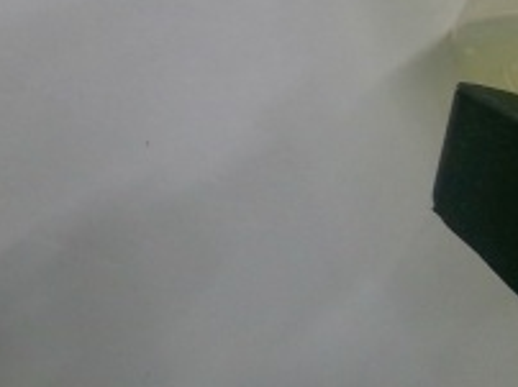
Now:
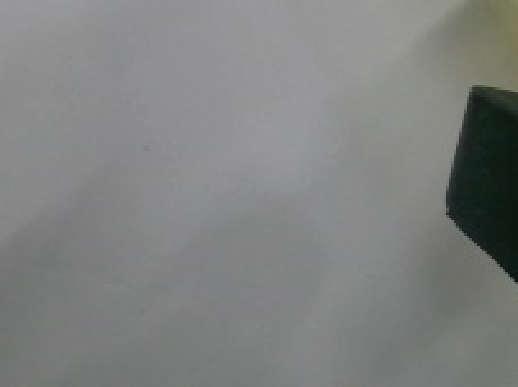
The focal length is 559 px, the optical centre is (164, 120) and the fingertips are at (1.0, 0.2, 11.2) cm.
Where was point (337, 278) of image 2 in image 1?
[318, 274]
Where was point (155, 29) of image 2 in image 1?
[160, 36]
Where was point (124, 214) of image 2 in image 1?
[123, 205]
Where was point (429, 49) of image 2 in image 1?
[400, 83]
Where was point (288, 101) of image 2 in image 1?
[276, 114]
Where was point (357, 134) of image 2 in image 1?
[337, 150]
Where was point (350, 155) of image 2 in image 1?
[330, 167]
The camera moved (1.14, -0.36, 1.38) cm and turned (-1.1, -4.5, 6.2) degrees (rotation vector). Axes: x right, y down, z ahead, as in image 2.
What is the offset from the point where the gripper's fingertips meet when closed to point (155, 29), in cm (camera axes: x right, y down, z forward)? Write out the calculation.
In image 1: (160, 36)
Lens distortion: small
With the camera's turn undone = (160, 36) rotated by (1.1, 4.5, -6.2) degrees = (194, 23)
Parallax in x = 194 − 155 = 39 px
Pixels from centre = 194 − 164 = 30 px
Depth = (focal length × move right − pixels from centre × move ahead) ÷ parallax = (559 × 1.14 − 30 × 1.38) ÷ 39 = (637.26 − 41.4) ÷ 39 = 595.86 ÷ 39 = 15.3 cm
Right of the camera = (x − centre x) × depth ÷ focal length = (155 − 164) × 15.3 ÷ 559 = -0.2 cm
Down from the camera = (y − centre y) × depth ÷ focal length = (29 − 120) × 15.3 ÷ 559 = -2.5 cm
From the fingertips = (right, down, depth) − fingertips = (-0.2, -2.5, 15.3) − (1.0, 0.2, 11.2) = (-1.2, -2.7, 4.1) cm
Between the fingers? no
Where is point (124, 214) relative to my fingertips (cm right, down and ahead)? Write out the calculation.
In image 1: (123, 205)
Lens distortion: small
With the camera's turn undone = (123, 205) rotated by (1.1, 4.5, -6.2) degrees = (176, 195)
Parallax in x = 176 − 124 = 52 px
Pixels from centre = 176 − 164 = 12 px
Depth = (focal length × move right − pixels from centre × move ahead) ÷ parallax = (559 × 1.14 − 12 × 1.38) ÷ 52 = (637.26 − 16.56) ÷ 52 = 620.7 ÷ 52 = 11.9 cm
Right of the camera = (x − centre x) × depth ÷ focal length = (124 − 164) × 11.9 ÷ 559 = -0.9 cm
Down from the camera = (y − centre y) × depth ÷ focal length = (214 − 120) × 11.9 ÷ 559 = 2.0 cm
From the fingertips = (right, down, depth) − fingertips = (-0.9, 2.0, 11.9) − (1.0, 0.2, 11.2) = (-1.9, 1.8, 0.7) cm
Between the fingers? no
